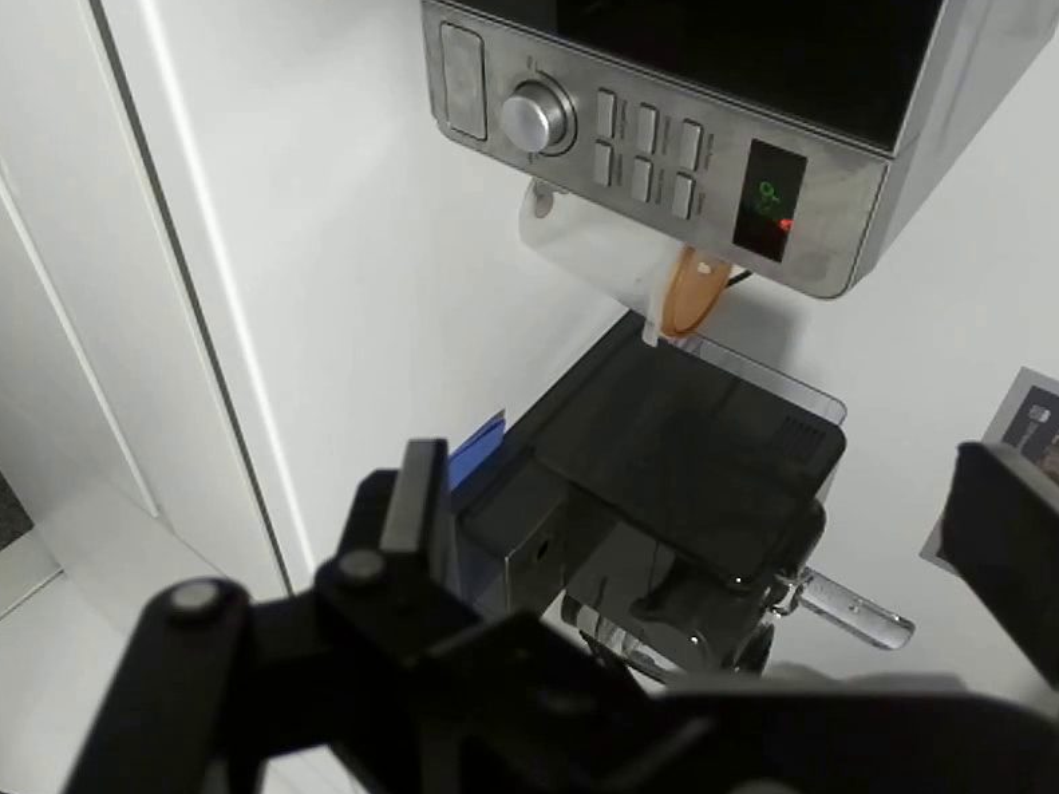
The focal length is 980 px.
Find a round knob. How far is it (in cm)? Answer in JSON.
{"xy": [534, 113], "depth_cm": 45.0}
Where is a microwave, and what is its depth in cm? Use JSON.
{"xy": [731, 48], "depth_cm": 37.6}
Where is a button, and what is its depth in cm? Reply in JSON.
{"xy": [690, 129], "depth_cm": 40.8}
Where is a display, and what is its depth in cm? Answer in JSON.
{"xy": [773, 166], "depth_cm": 39.4}
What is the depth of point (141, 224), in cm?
51.5
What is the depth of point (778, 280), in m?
0.429
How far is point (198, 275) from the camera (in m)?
0.514
